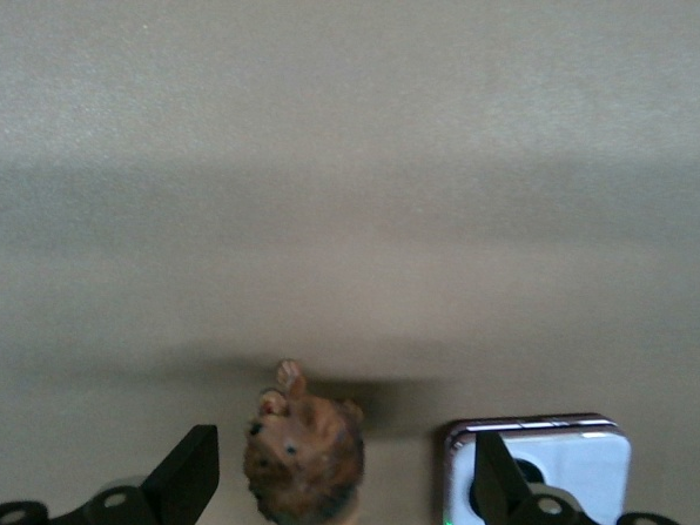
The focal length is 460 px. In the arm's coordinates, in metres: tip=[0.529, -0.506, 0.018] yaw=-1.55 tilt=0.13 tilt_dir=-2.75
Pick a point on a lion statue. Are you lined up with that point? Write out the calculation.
Lion statue: pixel (304, 462)
Going straight down, the gripper lands at: (347, 459)
Gap right in the image ~ -0.013 m
Gap up in the image ~ 0.009 m
Image right, in the arm's axes = (cos(yaw), sin(yaw)) = (cos(-1.55), sin(-1.55)) = (0.021, -1.000)
Image up, in the arm's axes = (-sin(yaw), cos(yaw)) = (1.000, 0.021)
Move = gap right * image right + gap up * image up = -0.013 * (0.021, -1.000) + 0.009 * (1.000, 0.021) = (0.009, 0.013) m
New position = tip + move = (0.529, -0.506) + (0.009, 0.013) = (0.538, -0.493) m
Length of the move = sqrt(0.009**2 + 0.013**2) = 0.016 m
Lined up (within 0.02 m)? 0.016 < 0.02, so yes
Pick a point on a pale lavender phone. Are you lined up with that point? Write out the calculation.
Pale lavender phone: pixel (549, 451)
Going straight down, the gripper lands at: (347, 459)
Gap right in the image ~ 0.078 m
Gap up in the image ~ -0.006 m
Image right, in the arm's axes = (cos(yaw), sin(yaw)) = (cos(-1.55), sin(-1.55)) = (0.021, -1.000)
Image up, in the arm's axes = (-sin(yaw), cos(yaw)) = (1.000, 0.021)
Move = gap right * image right + gap up * image up = 0.078 * (0.021, -1.000) + (-0.006) * (1.000, 0.021) = (-0.004, -0.078) m
New position = tip + move = (0.529, -0.506) + (-0.004, -0.078) = (0.525, -0.584) m
Length of the move = sqrt((-0.004)**2 + (-0.078)**2) = 0.078 m
Lined up (within 0.02 m)? 0.078 >= 0.02, so no
